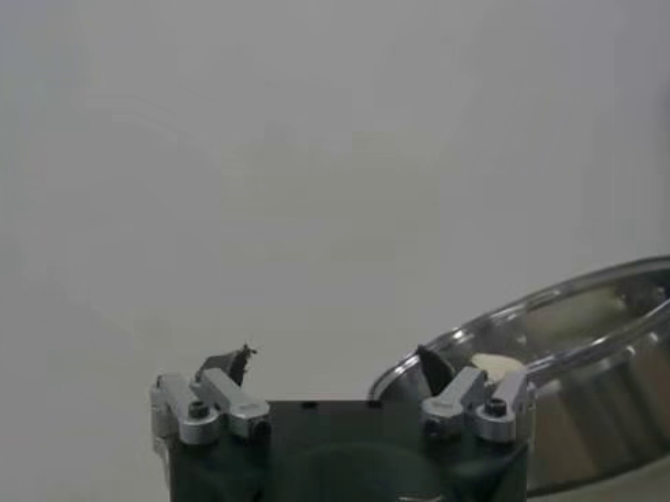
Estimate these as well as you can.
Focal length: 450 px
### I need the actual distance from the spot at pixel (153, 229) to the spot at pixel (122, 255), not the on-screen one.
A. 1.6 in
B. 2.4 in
B. 2.4 in

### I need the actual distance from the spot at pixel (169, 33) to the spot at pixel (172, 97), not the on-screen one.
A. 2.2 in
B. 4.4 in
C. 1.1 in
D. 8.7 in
B. 4.4 in

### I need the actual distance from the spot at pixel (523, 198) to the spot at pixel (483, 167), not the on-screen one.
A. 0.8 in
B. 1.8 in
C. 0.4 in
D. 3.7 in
D. 3.7 in

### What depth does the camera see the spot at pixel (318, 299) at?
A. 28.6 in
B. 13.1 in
A. 28.6 in

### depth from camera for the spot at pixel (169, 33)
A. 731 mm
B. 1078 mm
A. 731 mm

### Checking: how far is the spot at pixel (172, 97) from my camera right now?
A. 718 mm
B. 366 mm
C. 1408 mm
A. 718 mm

